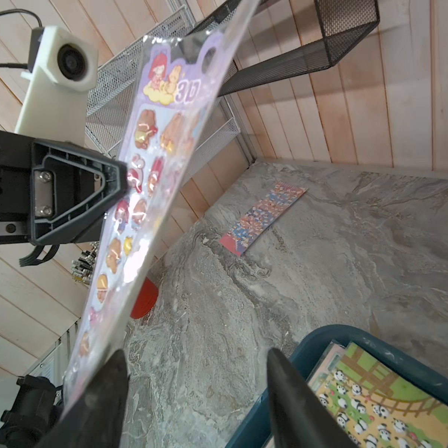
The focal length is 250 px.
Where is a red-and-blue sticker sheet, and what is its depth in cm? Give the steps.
Location: (264, 218)
Edges: (227, 249), (293, 185)
Apparent size = √((293 − 227)² + (249 − 185)²) = 92 px
True size ≈ 22.1 cm
Depth = focal length × true size ÷ apparent size = 250 × 22.1 ÷ 92 = 60.1 cm
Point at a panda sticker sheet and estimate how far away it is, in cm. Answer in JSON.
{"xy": [378, 404], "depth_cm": 24.5}
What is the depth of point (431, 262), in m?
0.34
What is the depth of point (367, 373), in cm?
26.1
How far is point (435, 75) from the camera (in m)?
0.39
